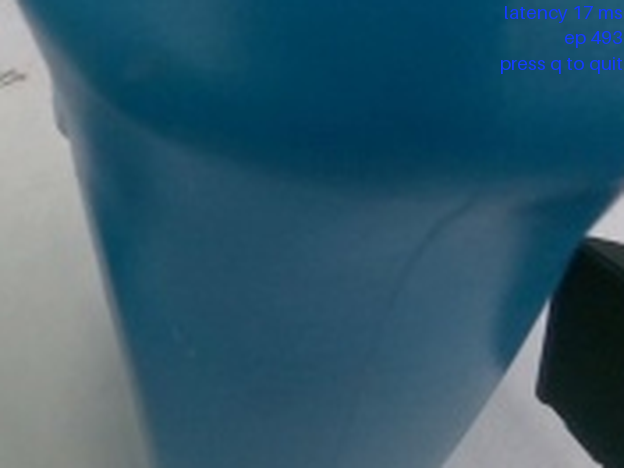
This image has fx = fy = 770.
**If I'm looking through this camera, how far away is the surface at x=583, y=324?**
~101mm.

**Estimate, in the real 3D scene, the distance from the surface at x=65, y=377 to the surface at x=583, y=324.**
~126mm.

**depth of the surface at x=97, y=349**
~188mm.

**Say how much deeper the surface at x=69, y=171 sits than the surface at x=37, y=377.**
~33mm.

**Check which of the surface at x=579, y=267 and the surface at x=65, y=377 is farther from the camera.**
The surface at x=65, y=377.

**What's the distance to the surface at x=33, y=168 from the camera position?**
~214mm.

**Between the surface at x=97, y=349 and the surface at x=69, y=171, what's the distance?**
~57mm.

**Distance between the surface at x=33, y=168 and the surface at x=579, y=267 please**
~161mm.

